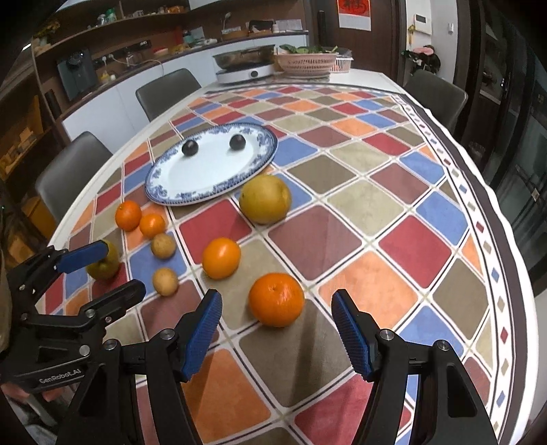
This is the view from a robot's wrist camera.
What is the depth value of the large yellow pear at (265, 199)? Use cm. It's roughly 18.2 centimetres from the lens.
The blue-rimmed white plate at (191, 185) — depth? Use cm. Around 26.8 centimetres.
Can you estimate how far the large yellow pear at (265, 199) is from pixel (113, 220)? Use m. Looks like 0.259 metres.
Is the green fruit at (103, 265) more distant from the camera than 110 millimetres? yes
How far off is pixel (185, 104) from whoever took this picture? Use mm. Roughly 597 millimetres.
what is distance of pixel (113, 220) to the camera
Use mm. Depth: 259 millimetres.
